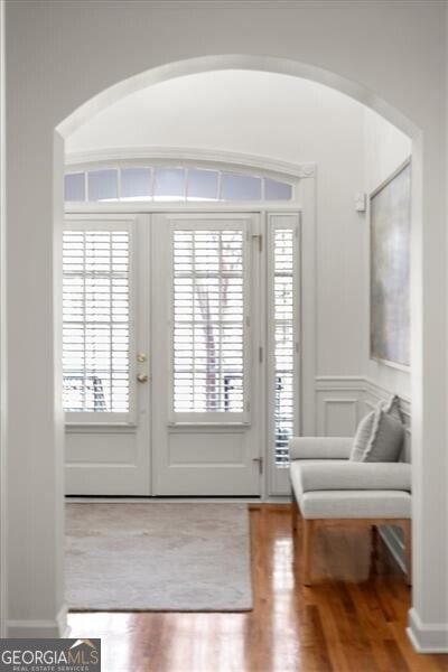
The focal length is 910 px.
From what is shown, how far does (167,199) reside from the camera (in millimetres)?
6957

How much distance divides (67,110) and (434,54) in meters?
1.55

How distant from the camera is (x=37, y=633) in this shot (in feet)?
12.4

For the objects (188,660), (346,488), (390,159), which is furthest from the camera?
(390,159)

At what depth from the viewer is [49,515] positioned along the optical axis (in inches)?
151

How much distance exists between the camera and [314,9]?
12.5 feet

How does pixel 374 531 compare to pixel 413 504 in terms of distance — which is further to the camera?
pixel 374 531

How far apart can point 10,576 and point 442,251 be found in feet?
7.43

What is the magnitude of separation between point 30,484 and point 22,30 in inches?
74.5

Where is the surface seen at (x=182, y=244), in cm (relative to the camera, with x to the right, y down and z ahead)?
(-32, -70, 692)

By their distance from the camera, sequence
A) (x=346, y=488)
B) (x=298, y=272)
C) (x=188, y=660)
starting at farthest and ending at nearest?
(x=298, y=272)
(x=346, y=488)
(x=188, y=660)

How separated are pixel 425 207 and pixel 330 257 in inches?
121

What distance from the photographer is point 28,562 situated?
12.5 feet

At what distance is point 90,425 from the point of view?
22.8 ft

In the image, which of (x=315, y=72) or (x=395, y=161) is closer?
(x=315, y=72)

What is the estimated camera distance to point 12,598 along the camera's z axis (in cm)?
380

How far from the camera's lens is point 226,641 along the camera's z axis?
3912 millimetres

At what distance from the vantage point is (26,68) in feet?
12.3

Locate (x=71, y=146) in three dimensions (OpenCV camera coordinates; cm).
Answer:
(-116, -144, 687)

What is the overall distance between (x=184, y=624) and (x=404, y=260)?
2382 mm

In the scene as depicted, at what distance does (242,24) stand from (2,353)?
6.46 ft

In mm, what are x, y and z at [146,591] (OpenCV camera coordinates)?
(-394, 1295, 4586)
